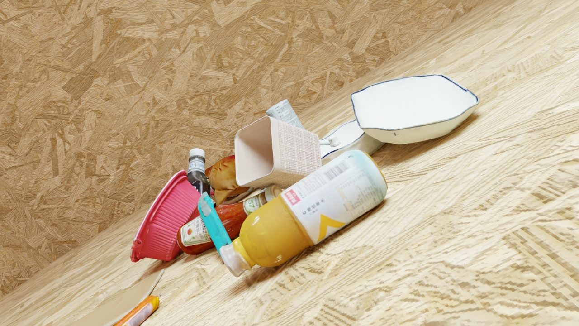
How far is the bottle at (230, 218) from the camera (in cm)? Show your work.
Opposite edges: (176, 238), (281, 191)
True size ≈ 18.4 cm
Size in the image = √((281 − 176)² + (238 − 191)²) = 115 px
Focal length ≈ 420 px
Distance = focal length × true size / size in the image = 420 × 18.4 / 115 = 67.2 cm
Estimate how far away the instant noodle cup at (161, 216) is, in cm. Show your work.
Opposite edges: (183, 170), (136, 262)
True size ≈ 19.4 cm
Size in the image = √((183 − 136)² + (262 − 170)²) = 103 px
Distance = focal length × true size / size in the image = 420 × 19.4 / 103 = 79.1 cm
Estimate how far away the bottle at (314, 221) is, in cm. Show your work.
Opposite edges: (224, 264), (377, 166)
True size ≈ 19.8 cm
Size in the image = √((377 − 224)² + (264 − 166)²) = 182 px
Distance = focal length × true size / size in the image = 420 × 19.8 / 182 = 45.7 cm
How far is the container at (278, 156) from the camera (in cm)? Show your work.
Opposite edges: (234, 151), (320, 151)
True size ≈ 13.3 cm
Size in the image = 320 − 234 = 86 px
Distance = focal length × true size / size in the image = 420 × 13.3 / 86 = 65.0 cm
